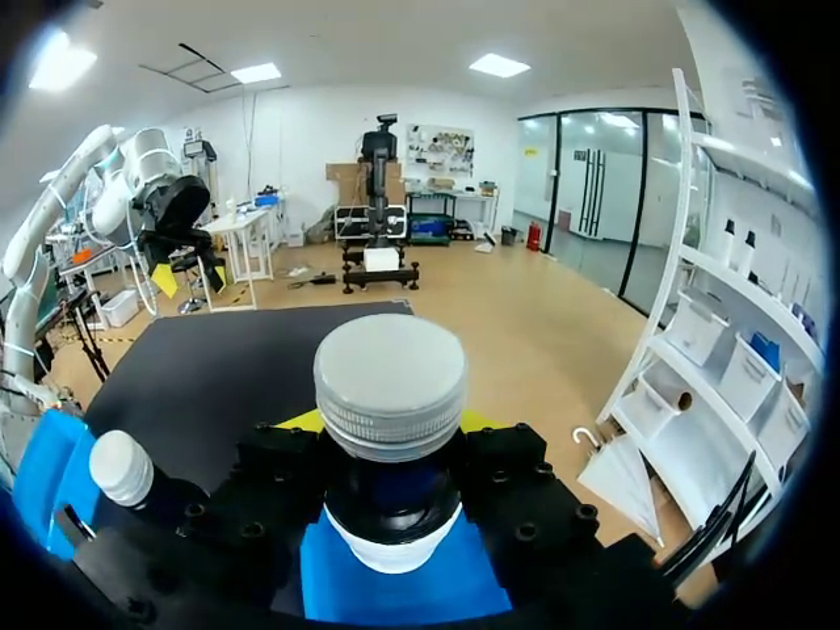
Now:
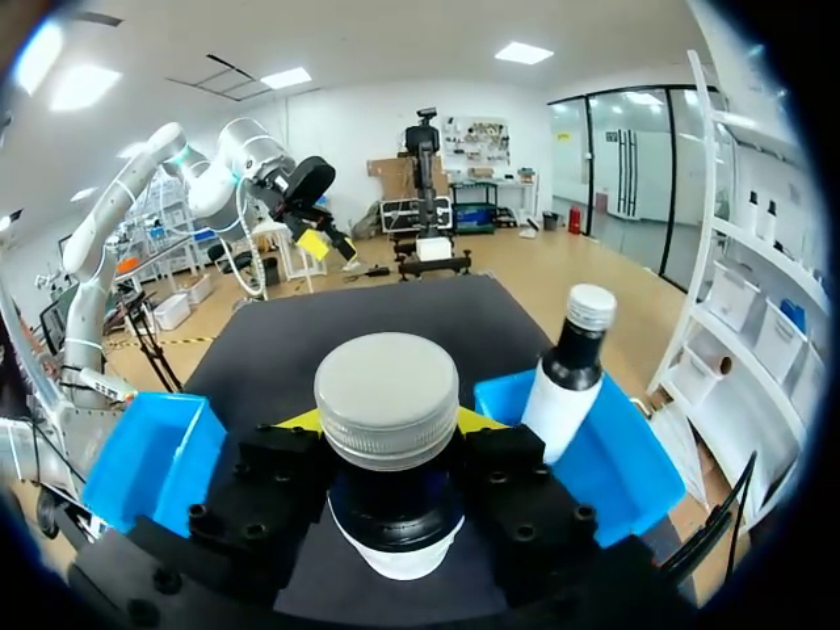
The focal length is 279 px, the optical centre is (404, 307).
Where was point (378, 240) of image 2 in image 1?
[329, 246]
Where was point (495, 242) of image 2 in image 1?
[449, 254]
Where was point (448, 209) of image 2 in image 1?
[403, 218]
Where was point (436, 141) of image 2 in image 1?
[393, 148]
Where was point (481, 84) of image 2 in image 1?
[452, 94]
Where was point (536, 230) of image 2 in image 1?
[492, 244]
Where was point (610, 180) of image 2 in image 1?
[574, 199]
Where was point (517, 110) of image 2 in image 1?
[486, 123]
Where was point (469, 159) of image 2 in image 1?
[430, 169]
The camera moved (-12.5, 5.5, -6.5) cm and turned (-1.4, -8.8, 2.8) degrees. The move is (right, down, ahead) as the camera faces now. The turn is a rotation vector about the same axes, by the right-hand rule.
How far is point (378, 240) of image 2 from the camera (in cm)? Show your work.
Match in image 1: (329, 246)
Lens distortion: small
Corrected for the turn = (329, 246) rotated by (1.4, 8.8, -2.8) degrees = (370, 243)
Parallax in x = 370 - 378 = -8 px, too small to triangulate
Depth by eye ~ 379.3 cm
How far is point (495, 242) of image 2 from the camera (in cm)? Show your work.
Match in image 1: (449, 254)
Lens distortion: small
Corrected for the turn = (449, 254) rotated by (1.4, 8.8, -2.8) degrees = (492, 241)
Parallax in x = 492 - 495 = -3 px, too small to triangulate
Depth by eye ~ 340.8 cm
